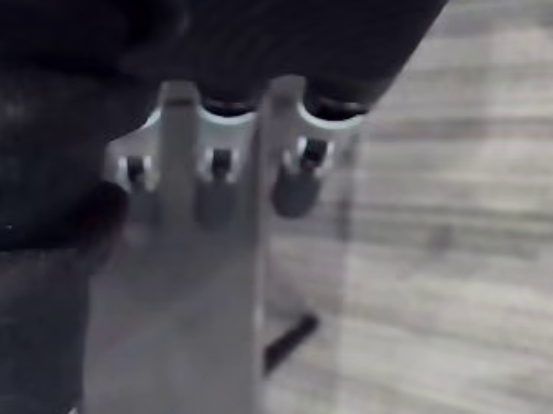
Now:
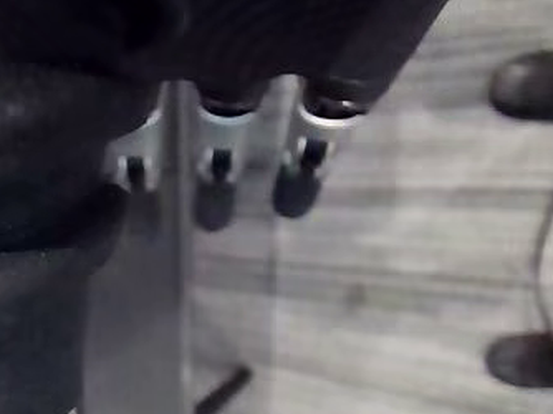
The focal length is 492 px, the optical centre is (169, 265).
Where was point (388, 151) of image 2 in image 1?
[487, 76]
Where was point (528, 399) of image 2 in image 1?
out of view
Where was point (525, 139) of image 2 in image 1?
out of view
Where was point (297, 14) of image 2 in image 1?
on the gripper
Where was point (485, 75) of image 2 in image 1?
out of view
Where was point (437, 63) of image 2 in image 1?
out of view
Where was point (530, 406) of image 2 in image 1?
out of view
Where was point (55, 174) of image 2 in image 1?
on the gripper
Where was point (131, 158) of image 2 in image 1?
on the gripper
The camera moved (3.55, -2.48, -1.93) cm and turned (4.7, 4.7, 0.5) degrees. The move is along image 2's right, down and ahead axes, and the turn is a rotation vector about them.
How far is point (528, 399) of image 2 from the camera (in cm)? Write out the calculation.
Match in image 1: out of view, so can't triangulate
Depth by eye ~ 57.4 cm
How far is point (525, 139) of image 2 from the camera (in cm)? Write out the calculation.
Match in image 1: out of view, so can't triangulate
Depth by eye ~ 52.2 cm
